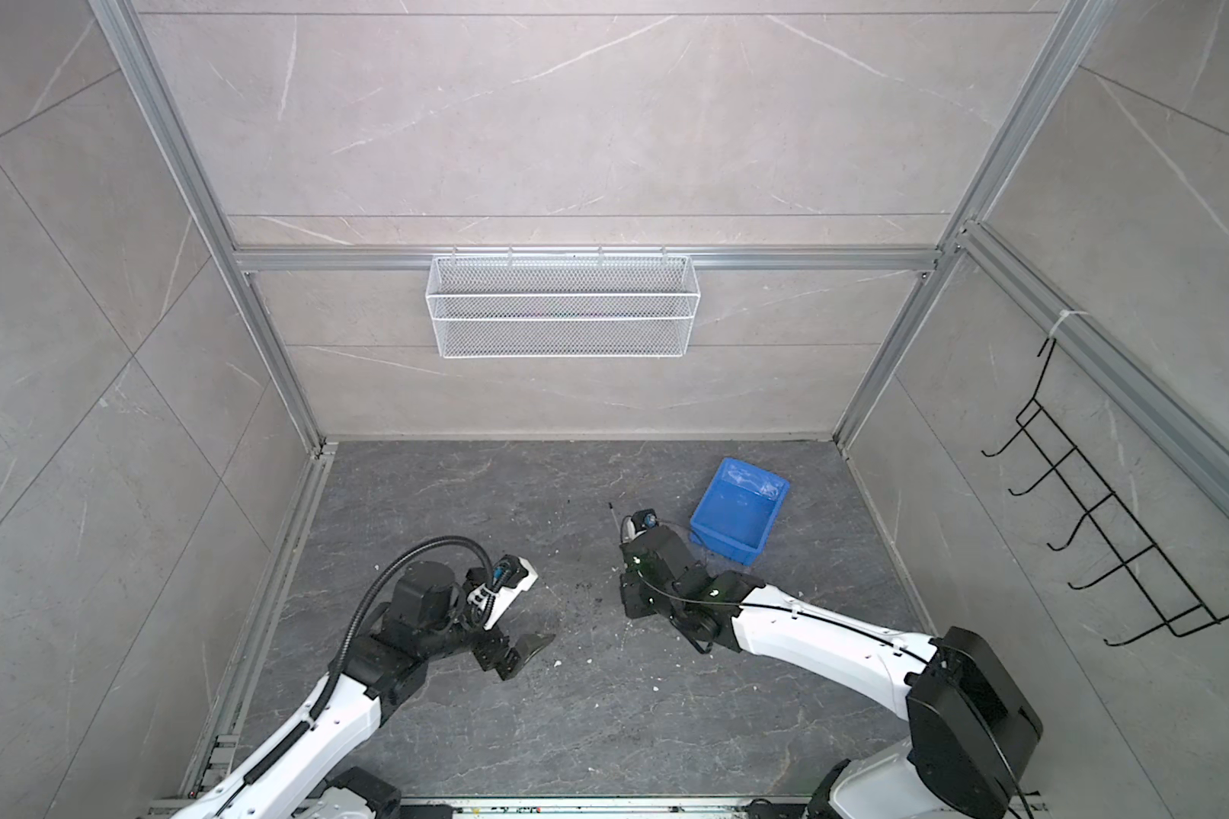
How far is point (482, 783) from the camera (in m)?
0.793
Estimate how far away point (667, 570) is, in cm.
65.8
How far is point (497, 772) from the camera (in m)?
0.805
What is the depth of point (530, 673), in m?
0.896
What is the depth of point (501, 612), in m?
0.683
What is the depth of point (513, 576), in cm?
65.9
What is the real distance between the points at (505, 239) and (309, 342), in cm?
44.4
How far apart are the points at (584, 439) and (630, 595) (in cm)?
52.7
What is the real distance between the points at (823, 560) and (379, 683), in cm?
83.8
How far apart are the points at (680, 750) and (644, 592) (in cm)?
26.2
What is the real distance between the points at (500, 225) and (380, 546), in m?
0.611
